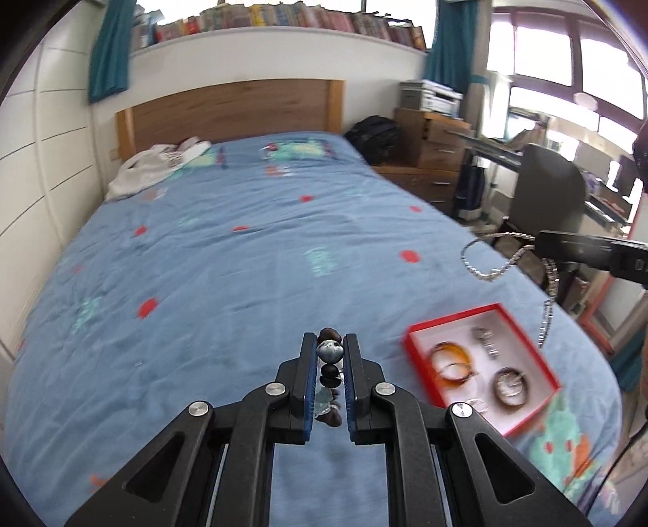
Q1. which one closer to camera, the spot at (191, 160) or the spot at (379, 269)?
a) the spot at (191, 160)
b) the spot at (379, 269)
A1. b

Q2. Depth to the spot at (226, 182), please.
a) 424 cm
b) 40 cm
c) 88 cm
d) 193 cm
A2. c

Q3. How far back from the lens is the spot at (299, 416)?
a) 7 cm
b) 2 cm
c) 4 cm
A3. a

